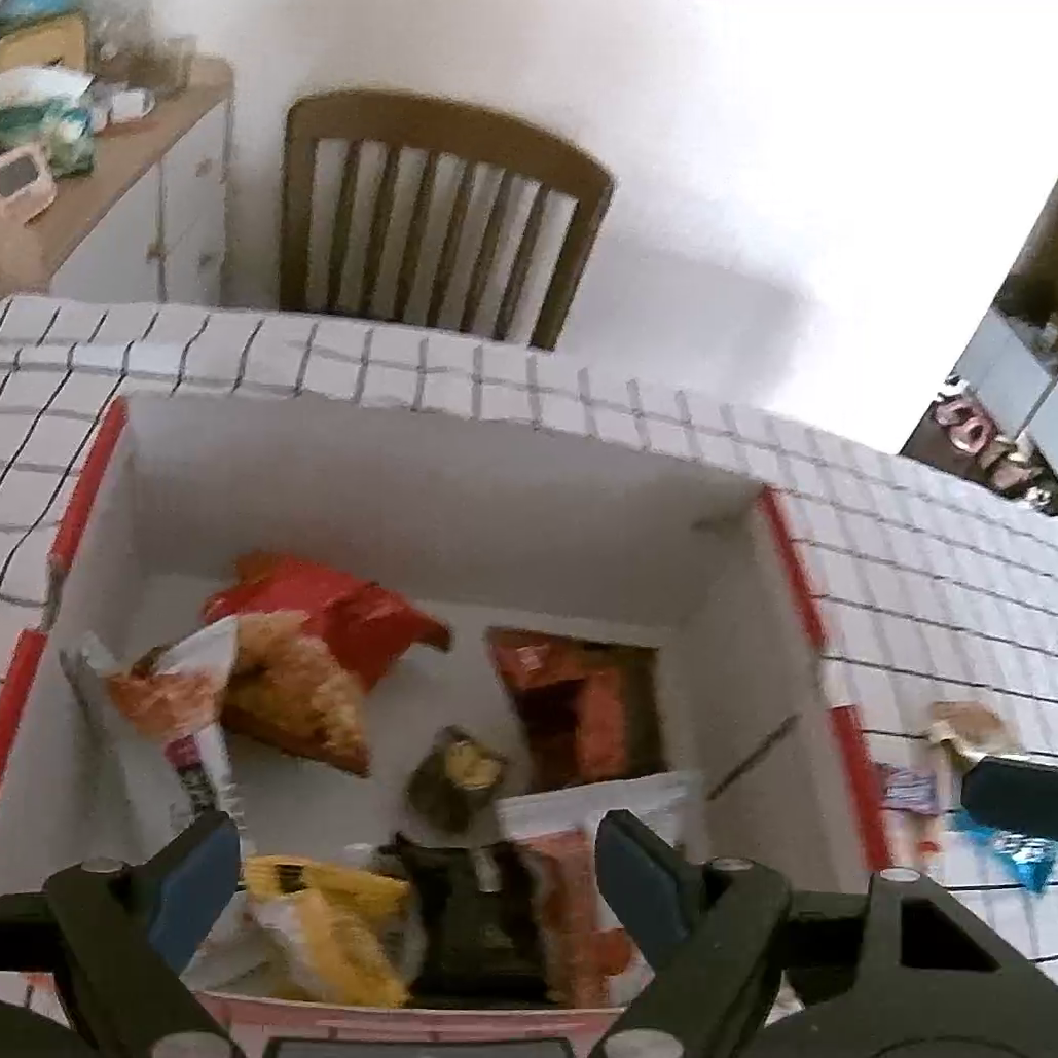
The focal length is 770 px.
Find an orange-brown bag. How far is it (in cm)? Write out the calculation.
Position in the image: (577, 702)
Edges: (513, 710), (656, 697)
Size in the image = √((656 − 513)² + (710 − 697)²) = 144 px
Real size ≈ 5.4 cm
Distance from the camera = focal length × real size / size in the image = 770 × 5.4 / 144 = 28.9 cm
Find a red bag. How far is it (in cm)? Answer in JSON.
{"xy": [335, 599], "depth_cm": 27.1}
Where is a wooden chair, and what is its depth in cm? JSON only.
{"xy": [443, 234], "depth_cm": 95.4}
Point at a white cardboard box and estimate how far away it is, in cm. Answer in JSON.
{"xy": [428, 491], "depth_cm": 30.6}
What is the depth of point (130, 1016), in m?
0.062
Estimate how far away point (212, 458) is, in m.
0.290
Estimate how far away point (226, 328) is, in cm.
46.2
